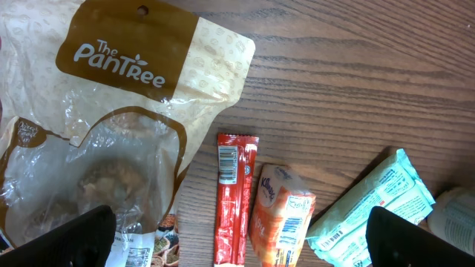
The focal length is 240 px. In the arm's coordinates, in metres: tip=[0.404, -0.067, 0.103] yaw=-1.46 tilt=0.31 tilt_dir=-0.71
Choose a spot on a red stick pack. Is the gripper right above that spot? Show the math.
Red stick pack: pixel (236, 145)
Going straight down, the gripper lands at: (206, 143)
Offset right in the image: about 0.023 m
Offset up in the image: about -0.002 m
Image right, in the arm's axes = (cos(yaw), sin(yaw)) = (cos(-1.46), sin(-1.46)) = (0.111, -0.994)
Image up, in the arm's axes = (-sin(yaw), cos(yaw)) = (0.994, 0.111)
Move = offset right * image right + offset up * image up = 0.023 * (0.111, -0.994) + (-0.002) * (0.994, 0.111) = (0.001, -0.023) m
Goal = tip + move = (0.404, -0.067) + (0.001, -0.023) = (0.405, -0.090) m
Length of the move = sqrt(0.001^2 + (-0.023)^2) = 0.023 m
Lined up (within 0.02 m)? 0.023 >= 0.02, so no
